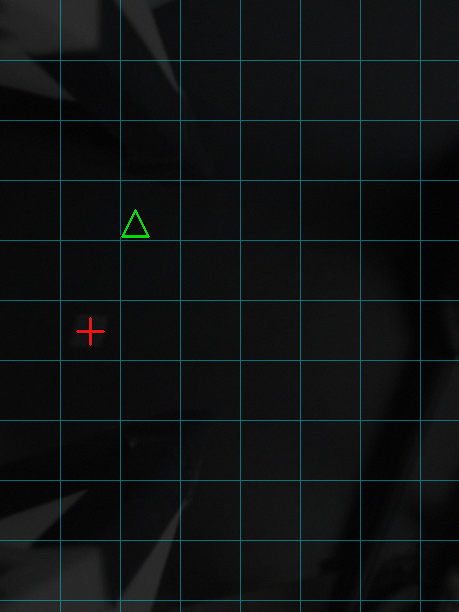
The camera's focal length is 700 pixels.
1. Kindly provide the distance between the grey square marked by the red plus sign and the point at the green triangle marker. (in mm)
Roughly 65 mm
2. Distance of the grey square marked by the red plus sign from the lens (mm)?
Roughly 392 mm
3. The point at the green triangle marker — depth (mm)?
Roughly 385 mm
